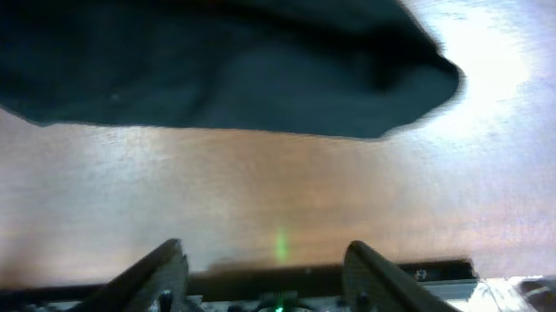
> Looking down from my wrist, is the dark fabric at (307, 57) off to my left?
no
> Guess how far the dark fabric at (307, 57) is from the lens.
approx. 13.5 centimeters
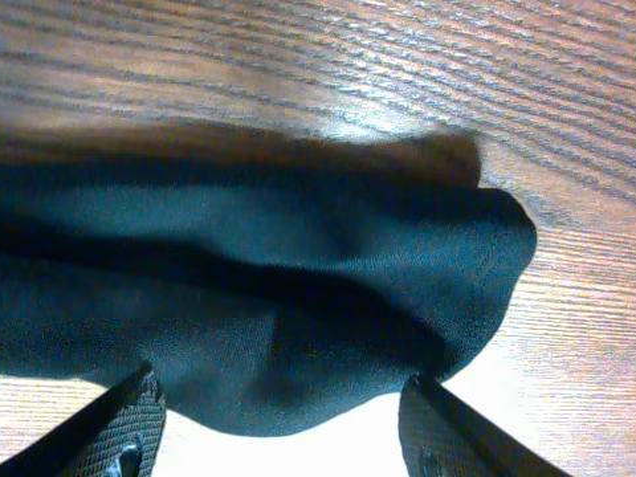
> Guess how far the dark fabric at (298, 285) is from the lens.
approx. 11.2 centimeters
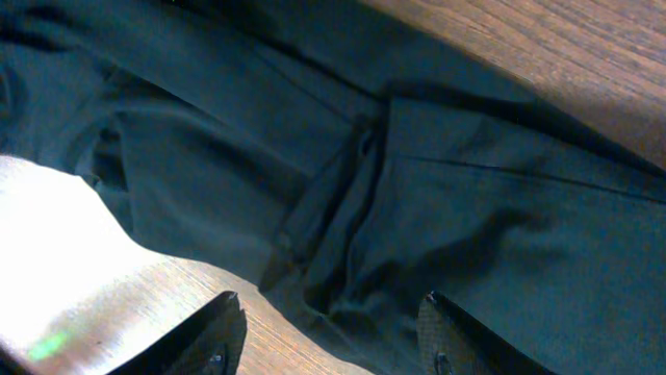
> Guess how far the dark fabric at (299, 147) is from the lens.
approx. 20.9 centimeters
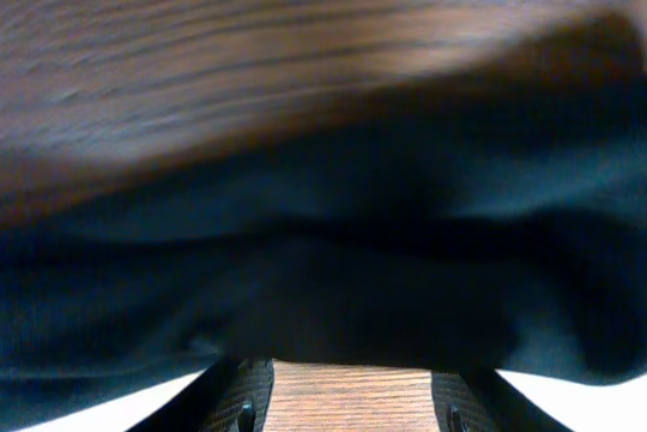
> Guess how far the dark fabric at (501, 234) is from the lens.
approx. 8.7 centimeters
